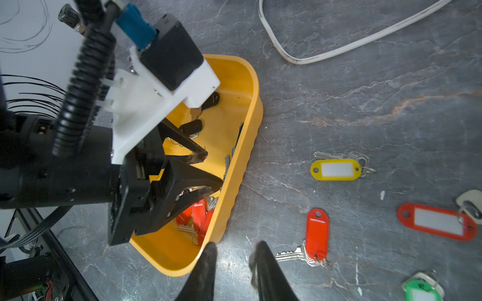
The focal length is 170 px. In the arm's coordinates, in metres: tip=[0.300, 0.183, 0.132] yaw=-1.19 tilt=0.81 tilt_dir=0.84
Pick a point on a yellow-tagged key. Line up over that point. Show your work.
Yellow-tagged key: at (344, 169)
Going straight down, the gripper lands at: (280, 218)
Offset right in the image: about 0.071 m
Offset up in the image: about 0.051 m
Image right, in the arm's axes = (cos(yaw), sin(yaw)) = (cos(-1.19), sin(-1.19)) = (0.372, -0.928)
Image up, in the arm's axes = (-sin(yaw), cos(yaw)) = (0.928, 0.372)
Move = offset right * image right + offset up * image up = 0.071 * (0.372, -0.928) + 0.051 * (0.928, 0.372) = (0.074, -0.047) m
Target = tip + move = (0.300, 0.183) + (0.074, -0.047) = (0.374, 0.136) m
Distance to move = sqrt(0.074^2 + (-0.047)^2) = 0.088 m
Lined up to begin with (within 0.02 m)? 0.088 >= 0.02, so no
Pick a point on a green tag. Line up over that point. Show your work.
Green tag: at (419, 291)
Going straight down, the gripper lands at: (280, 218)
Offset right in the image: about 0.113 m
Offset up in the image: about -0.048 m
Image right, in the arm's axes = (cos(yaw), sin(yaw)) = (cos(-1.19), sin(-1.19)) = (0.372, -0.928)
Image up, in the arm's axes = (-sin(yaw), cos(yaw)) = (0.928, 0.372)
Move = offset right * image right + offset up * image up = 0.113 * (0.372, -0.928) + (-0.048) * (0.928, 0.372) = (-0.003, -0.123) m
Target = tip + move = (0.300, 0.183) + (-0.003, -0.123) = (0.297, 0.060) m
Distance to move = sqrt((-0.003)^2 + (-0.123)^2) = 0.123 m
Lined up to begin with (within 0.02 m)? 0.123 >= 0.02, so no
